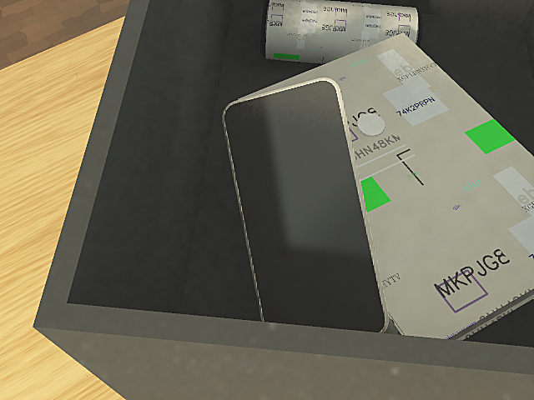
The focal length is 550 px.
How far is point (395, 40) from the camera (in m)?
0.426
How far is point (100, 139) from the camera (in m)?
0.198
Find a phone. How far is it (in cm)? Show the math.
Position in the image: (304, 209)
Opposite edges: (243, 228), (364, 202)
Span in the image = √((364 − 243)² + (228 − 202)²) = 124 px
Actual span ≈ 7.0 cm
Distance from the camera = focal length × actual span / span in the image = 550 × 7.0 / 124 = 31.0 cm
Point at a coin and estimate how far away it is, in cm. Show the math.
Position in the image: (370, 125)
Opposite edges: (359, 119), (383, 131)
Span in the image = √((383 − 359)² + (131 − 119)²) = 27 px
Actual span ≈ 1.8 cm
Distance from the camera = focal length × actual span / span in the image = 550 × 1.8 / 27 = 36.7 cm
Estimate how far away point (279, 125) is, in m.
0.312
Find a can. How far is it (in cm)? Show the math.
Position in the image: (331, 28)
Opposite edges: (261, 26), (420, 39)
Span in the image = √((420 − 261)² + (39 − 26)²) = 160 px
Actual span ≈ 13.3 cm
Distance from the camera = focal length × actual span / span in the image = 550 × 13.3 / 160 = 45.7 cm
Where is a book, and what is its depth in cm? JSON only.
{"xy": [436, 192], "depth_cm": 34.4}
